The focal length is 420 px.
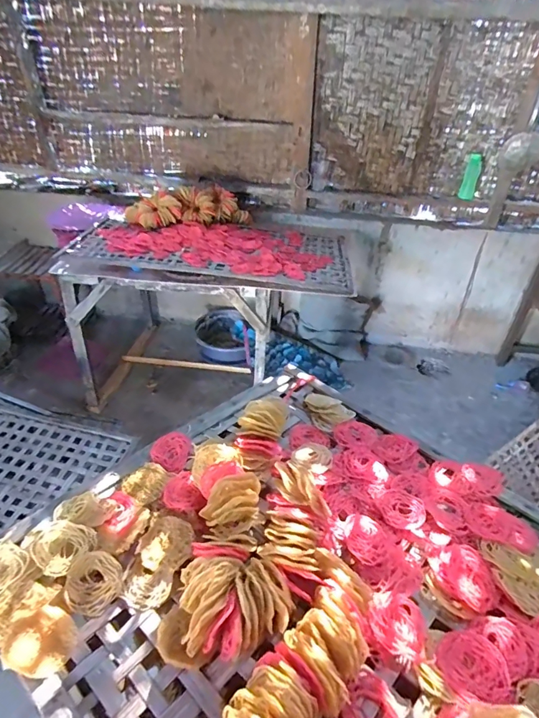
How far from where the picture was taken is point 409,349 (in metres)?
2.420

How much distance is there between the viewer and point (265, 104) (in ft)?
5.955

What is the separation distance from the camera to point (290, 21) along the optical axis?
4.902ft

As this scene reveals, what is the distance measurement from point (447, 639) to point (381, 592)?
0.261ft

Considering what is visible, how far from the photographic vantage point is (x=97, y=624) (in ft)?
1.563

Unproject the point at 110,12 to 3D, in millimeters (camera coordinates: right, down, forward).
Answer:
(-571, -1243, 1494)

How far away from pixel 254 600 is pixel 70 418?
116.5cm

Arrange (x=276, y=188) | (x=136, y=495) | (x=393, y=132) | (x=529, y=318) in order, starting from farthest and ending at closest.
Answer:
(x=529, y=318) > (x=276, y=188) > (x=393, y=132) > (x=136, y=495)

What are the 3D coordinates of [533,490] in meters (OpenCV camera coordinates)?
(0.958, 0.478, 1.512)

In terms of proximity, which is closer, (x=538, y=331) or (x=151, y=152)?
(x=151, y=152)

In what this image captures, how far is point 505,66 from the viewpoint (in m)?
1.596

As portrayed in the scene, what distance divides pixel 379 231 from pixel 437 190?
31.1cm

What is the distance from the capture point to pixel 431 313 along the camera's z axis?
224.7 centimetres

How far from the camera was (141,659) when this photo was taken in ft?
1.473

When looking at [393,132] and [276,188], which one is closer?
[393,132]

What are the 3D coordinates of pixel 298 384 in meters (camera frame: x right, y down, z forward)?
(0.056, 0.050, 0.804)

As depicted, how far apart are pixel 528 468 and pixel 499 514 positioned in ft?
3.837

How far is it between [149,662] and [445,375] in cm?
204.8

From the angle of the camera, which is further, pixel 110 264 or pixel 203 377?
pixel 203 377

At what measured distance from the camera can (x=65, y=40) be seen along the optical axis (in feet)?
4.962

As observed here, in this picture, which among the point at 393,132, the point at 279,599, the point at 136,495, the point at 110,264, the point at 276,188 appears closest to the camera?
the point at 279,599

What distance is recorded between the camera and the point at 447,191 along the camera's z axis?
1.923 m

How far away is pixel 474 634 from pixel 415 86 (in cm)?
186.7
